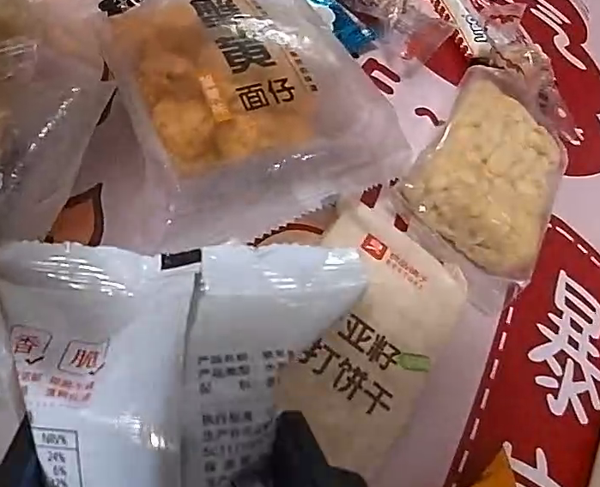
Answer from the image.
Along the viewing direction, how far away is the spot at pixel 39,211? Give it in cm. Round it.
approx. 15 centimeters
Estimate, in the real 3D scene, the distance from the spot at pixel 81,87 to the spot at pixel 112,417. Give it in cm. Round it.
approx. 13 centimeters
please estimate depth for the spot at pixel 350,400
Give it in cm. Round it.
approx. 16 centimeters
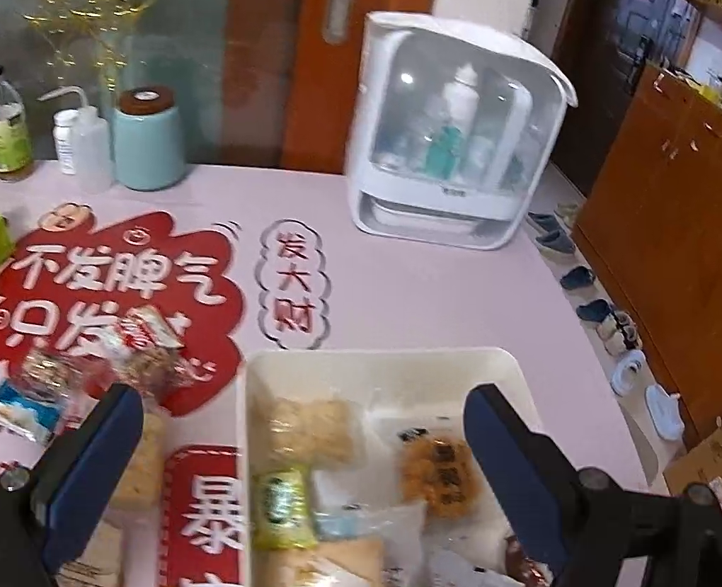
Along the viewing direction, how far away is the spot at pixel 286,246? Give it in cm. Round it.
approx. 55 centimeters
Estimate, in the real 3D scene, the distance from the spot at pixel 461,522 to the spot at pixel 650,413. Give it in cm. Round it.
approx. 159 centimeters
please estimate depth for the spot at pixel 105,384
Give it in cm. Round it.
approx. 36 centimeters
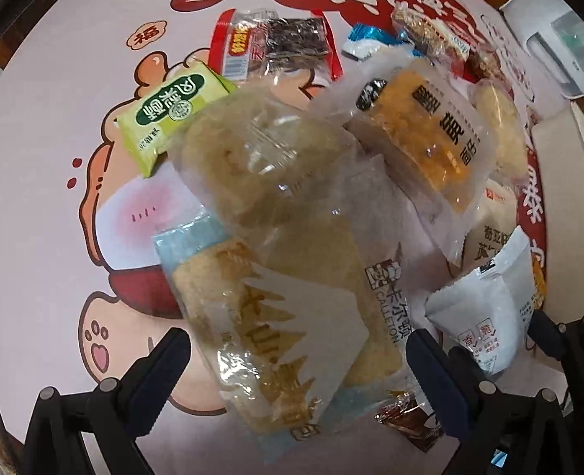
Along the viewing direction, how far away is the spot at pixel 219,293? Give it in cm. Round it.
approx. 11 centimeters
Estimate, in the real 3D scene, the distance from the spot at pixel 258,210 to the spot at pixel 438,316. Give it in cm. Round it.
approx. 10 centimeters
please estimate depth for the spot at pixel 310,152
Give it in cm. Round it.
approx. 10 centimeters
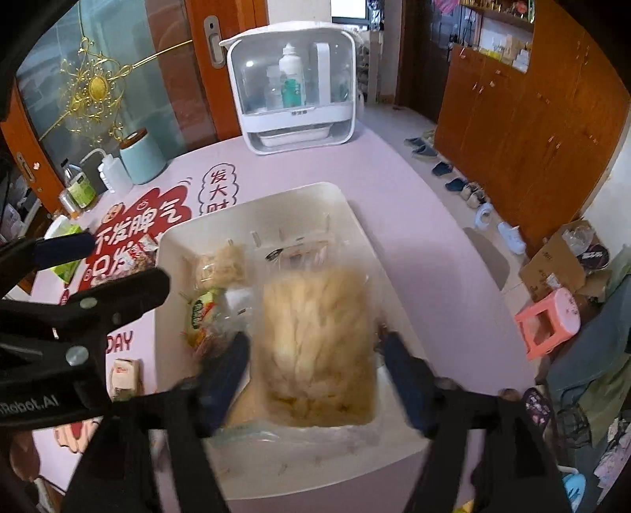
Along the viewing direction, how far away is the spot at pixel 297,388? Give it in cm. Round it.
approx. 10 centimeters
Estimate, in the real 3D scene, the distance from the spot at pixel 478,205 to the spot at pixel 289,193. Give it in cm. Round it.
approx. 162 centimeters
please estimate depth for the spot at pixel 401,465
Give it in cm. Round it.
approx. 19 centimeters
